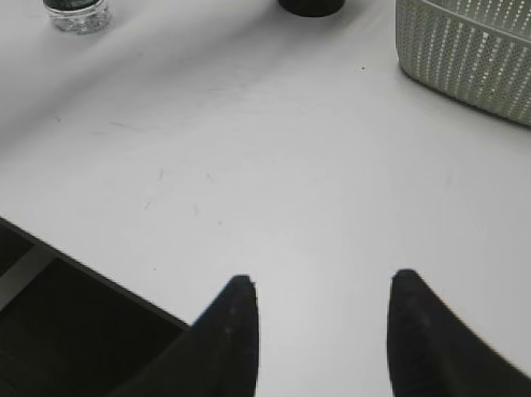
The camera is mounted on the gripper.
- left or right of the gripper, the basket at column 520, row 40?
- Hmm, right.
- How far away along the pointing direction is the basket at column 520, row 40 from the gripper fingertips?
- Roughly 0.328 meters ahead of the tips.
